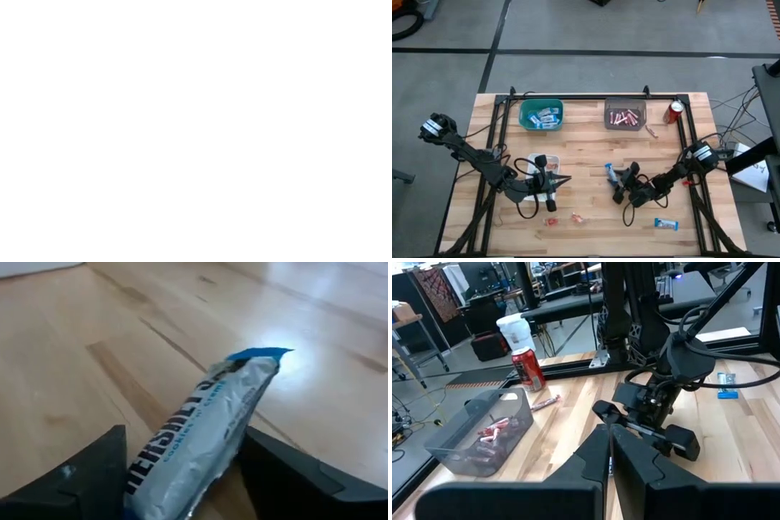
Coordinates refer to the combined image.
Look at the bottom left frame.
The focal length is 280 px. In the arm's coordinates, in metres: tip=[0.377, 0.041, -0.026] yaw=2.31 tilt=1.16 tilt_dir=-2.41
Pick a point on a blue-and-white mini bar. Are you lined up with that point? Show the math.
Blue-and-white mini bar: at (209, 443)
Going straight down, the gripper lands at: (189, 441)
Error right in the picture ≈ 0.004 m
Error up in the picture ≈ -0.015 m
Picture right, in the arm's axes = (cos(yaw), sin(yaw)) = (cos(2.31), sin(2.31)) = (-0.674, 0.739)
Picture up, in the arm's axes = (-sin(yaw), cos(yaw)) = (-0.739, -0.674)
Move = error right × picture right + error up × picture up = 0.004 × (-0.674, 0.739) + (-0.015) × (-0.739, -0.674) = (0.008, 0.013) m
New position = tip + move = (0.377, 0.041) + (0.008, 0.013) = (0.385, 0.054) m
Length of the move = √(0.008² + 0.013²) = 0.015 m
Lined up (within 0.02 m)? 0.015 < 0.02, so yes
